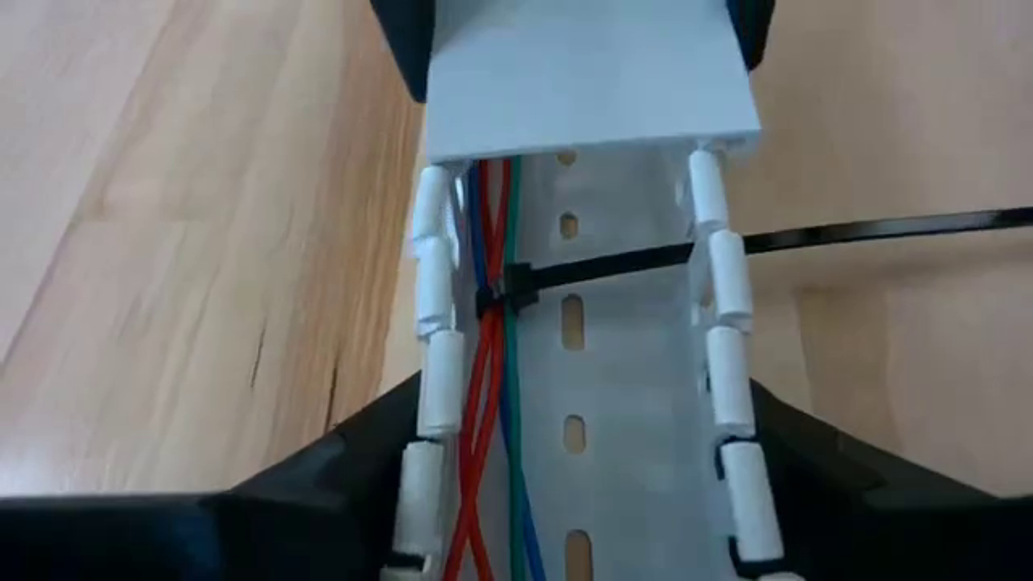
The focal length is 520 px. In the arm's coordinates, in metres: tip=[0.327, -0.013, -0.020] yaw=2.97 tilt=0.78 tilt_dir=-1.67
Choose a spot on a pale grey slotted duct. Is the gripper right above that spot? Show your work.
Pale grey slotted duct: pixel (622, 372)
Going straight down, the gripper lands at: (569, 393)
Error right in the image ≈ 0.012 m
Error up in the image ≈ 0.004 m
Image right, in the arm's axes = (cos(yaw), sin(yaw)) = (cos(2.97), sin(2.97)) = (-0.985, 0.171)
Image up, in the arm's axes = (-sin(yaw), cos(yaw)) = (-0.171, -0.985)
Move = error right * image right + error up * image up = 0.012 * (-0.985, 0.171) + 0.004 * (-0.171, -0.985) = (-0.013, -0.002) m
New position = tip + move = (0.327, -0.013) + (-0.013, -0.002) = (0.314, -0.015) m
Distance to move = sqrt((-0.013)^2 + (-0.002)^2) = 0.013 m
Lined up (within 0.02 m)? 0.013 < 0.02, so yes
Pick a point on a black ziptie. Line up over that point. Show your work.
Black ziptie: pixel (644, 257)
Going straight down, the gripper lands at: (569, 393)
Error right in the image ≈ 0.018 m
Error up in the image ≈ 0.029 m
Image right, in the arm's axes = (cos(yaw), sin(yaw)) = (cos(2.97), sin(2.97)) = (-0.985, 0.171)
Image up, in the arm's axes = (-sin(yaw), cos(yaw)) = (-0.171, -0.985)
Move = error right * image right + error up * image up = 0.018 * (-0.985, 0.171) + 0.029 * (-0.171, -0.985) = (-0.023, -0.025) m
New position = tip + move = (0.327, -0.013) + (-0.023, -0.025) = (0.304, -0.038) m
Distance to move = sqrt((-0.023)^2 + (-0.025)^2) = 0.034 m
Lined up before the move (within 0.02 m)? 0.034 >= 0.02, so no
